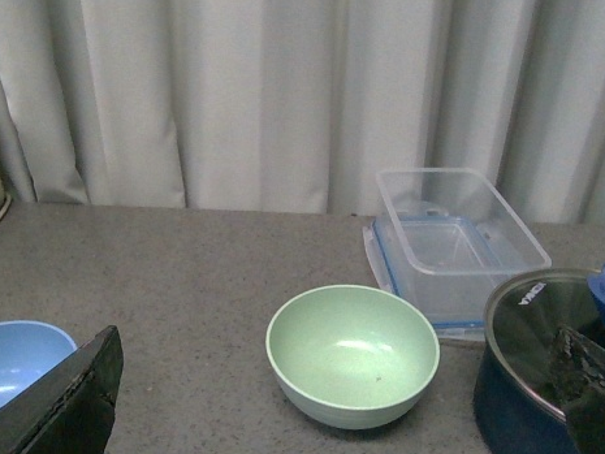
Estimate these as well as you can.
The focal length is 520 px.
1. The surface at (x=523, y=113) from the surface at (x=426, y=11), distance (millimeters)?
194 mm.
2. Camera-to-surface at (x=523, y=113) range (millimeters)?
651 mm.
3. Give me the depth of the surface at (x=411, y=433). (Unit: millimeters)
397 mm.
